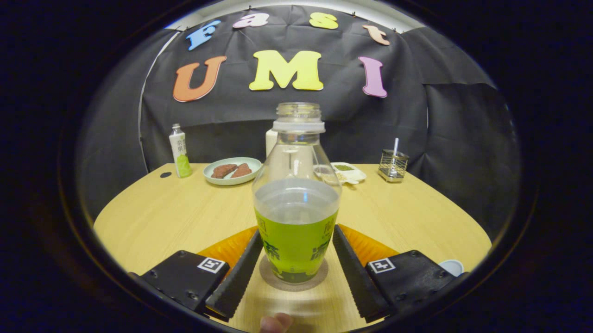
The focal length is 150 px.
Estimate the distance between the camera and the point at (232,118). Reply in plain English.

Roughly 0.541m from the viewpoint.

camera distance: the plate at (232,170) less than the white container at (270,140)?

No.

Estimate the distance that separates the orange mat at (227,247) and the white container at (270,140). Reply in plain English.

Close to 0.305m.

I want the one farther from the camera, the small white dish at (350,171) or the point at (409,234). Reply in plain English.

The small white dish at (350,171), I'd say.

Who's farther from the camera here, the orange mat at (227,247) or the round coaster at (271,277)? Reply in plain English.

The round coaster is deeper.

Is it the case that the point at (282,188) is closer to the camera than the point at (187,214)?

Yes.

